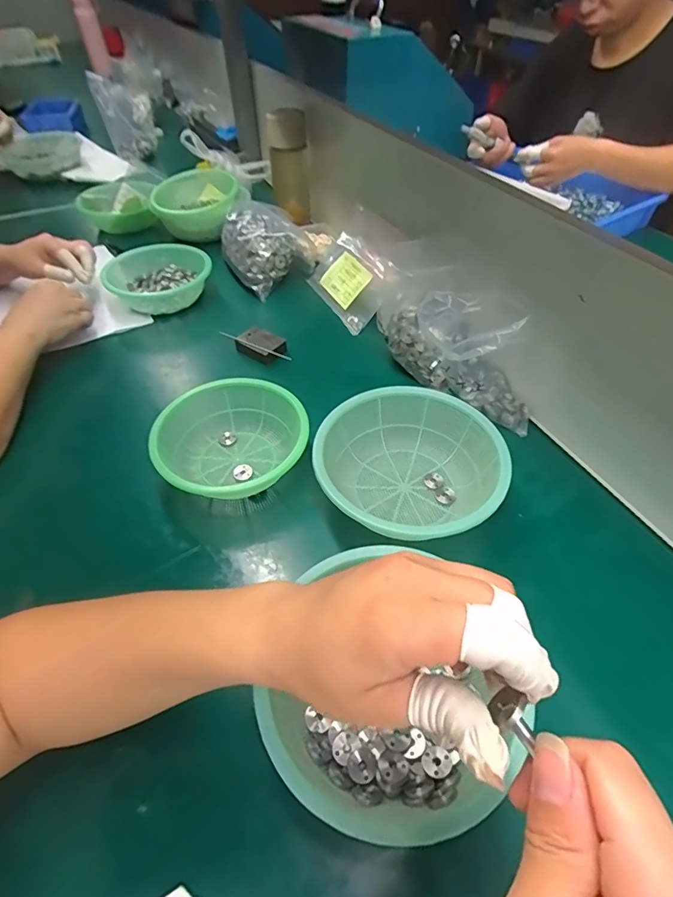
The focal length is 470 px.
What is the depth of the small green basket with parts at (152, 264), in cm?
77.5
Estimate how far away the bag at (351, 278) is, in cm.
75.0
